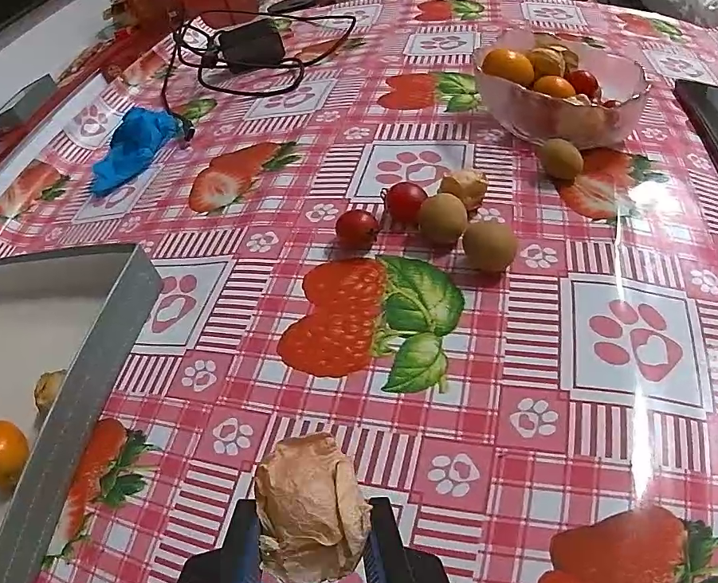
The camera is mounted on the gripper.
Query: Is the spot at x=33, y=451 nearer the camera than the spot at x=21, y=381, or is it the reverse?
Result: The spot at x=33, y=451.
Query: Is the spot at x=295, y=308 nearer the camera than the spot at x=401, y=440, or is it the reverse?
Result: The spot at x=401, y=440.
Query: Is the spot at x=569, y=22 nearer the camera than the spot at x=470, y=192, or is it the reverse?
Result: The spot at x=470, y=192.
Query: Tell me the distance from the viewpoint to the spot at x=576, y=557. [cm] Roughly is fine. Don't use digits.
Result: Fourteen centimetres.
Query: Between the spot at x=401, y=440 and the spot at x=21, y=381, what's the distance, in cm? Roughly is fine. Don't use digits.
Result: Twenty-four centimetres.
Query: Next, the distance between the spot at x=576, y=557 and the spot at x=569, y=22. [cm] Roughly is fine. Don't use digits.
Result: Fifty-six centimetres.
